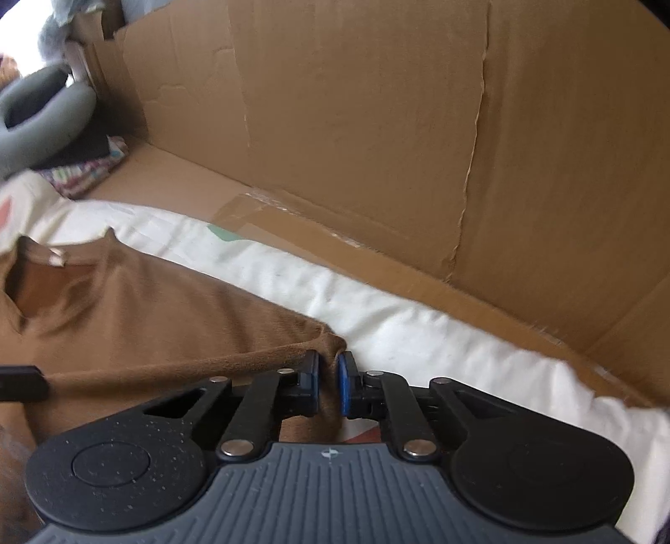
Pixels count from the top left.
Prompt: What's the straight distance from the surface at <234, 124> over to the surface at <351, 95>? No need to be exact.
Response: roughly 6 inches

Prompt: the camera and the surface at <278, 363> more than 4 inches apart?
Response: yes

Prompt: What distance separates the surface at <351, 95> from the camera? No need to be exact.
Response: roughly 6 inches

Prompt: So how far away from us is the surface at <556, 108> in this picture? No need to be exact.
Response: roughly 3 inches

Prompt: Work out how much farther the surface at <370, 280> lies from the camera than the surface at <311, 377> does. No need to be exact.
Response: roughly 5 inches

Prompt: the depth at the surface at <185, 394>? No need to be exact.
Response: roughly 3 inches

Prompt: How far do you reckon the surface at <370, 280> is from the surface at <311, 377>? No need to be exact.
Response: roughly 5 inches

Prompt: What's the distance between the surface at <185, 394> and the surface at <278, 363>? No need to be exact.
Response: roughly 3 inches

